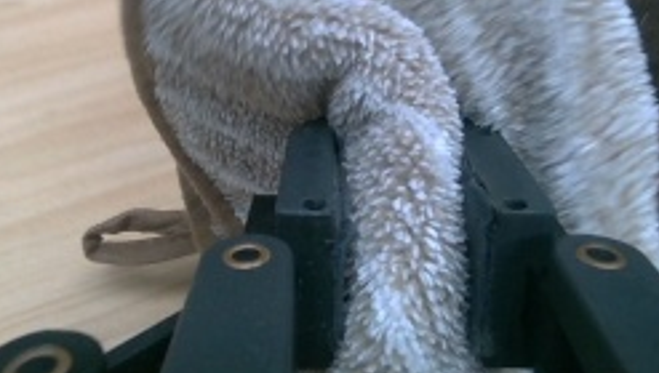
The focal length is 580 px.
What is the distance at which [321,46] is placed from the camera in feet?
0.304

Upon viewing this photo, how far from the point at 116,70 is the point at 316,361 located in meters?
0.204

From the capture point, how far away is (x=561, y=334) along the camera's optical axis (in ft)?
0.239

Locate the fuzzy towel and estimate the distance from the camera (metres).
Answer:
[393, 14], 0.093 metres

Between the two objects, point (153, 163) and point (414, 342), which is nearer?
point (414, 342)

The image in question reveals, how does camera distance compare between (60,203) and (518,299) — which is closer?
(518,299)

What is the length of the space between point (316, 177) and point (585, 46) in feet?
0.168

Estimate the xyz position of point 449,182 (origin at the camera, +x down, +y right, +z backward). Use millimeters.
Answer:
(-1, 18, -88)

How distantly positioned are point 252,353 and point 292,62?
2.02 inches

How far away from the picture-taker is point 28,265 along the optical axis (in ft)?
0.644

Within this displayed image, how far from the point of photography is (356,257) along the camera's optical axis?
0.085 m

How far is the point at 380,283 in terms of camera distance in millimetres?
82

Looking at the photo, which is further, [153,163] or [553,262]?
[153,163]

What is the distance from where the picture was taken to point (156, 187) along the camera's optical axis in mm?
217

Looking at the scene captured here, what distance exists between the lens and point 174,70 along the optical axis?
0.334 ft

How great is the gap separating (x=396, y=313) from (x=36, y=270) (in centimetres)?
15.8

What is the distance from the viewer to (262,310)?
0.209 ft

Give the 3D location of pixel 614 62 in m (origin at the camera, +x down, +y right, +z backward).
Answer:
(-0.021, 0.048, -0.096)
